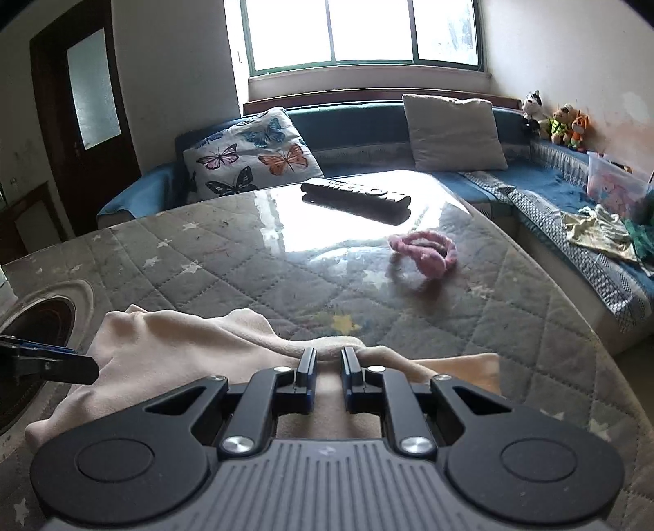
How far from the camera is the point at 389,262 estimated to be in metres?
0.280

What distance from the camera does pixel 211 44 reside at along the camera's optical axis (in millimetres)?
1308

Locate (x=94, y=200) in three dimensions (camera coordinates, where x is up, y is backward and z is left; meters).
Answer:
(0.689, -1.891, 1.944)

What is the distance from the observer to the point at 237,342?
172 mm

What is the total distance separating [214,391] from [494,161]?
1936 mm

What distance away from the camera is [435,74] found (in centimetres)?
200.8

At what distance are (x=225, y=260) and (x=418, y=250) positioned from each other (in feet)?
0.656

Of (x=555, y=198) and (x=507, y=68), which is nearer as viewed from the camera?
(x=555, y=198)

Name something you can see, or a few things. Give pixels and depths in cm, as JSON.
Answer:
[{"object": "grey pillow", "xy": [454, 131], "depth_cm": 150.7}, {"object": "butterfly pillow", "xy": [254, 153], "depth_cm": 137.7}]

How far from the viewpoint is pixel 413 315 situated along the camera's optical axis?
22.1 cm

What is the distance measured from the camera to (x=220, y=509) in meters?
0.038

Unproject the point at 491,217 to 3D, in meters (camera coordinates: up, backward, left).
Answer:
(0.302, -1.226, -0.753)

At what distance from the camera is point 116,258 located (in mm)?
360

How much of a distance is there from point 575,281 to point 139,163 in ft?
8.297

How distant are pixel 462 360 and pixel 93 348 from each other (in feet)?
0.830

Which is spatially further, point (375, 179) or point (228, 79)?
point (228, 79)

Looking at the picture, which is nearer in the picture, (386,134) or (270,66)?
(386,134)

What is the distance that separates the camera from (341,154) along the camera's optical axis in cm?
166.7
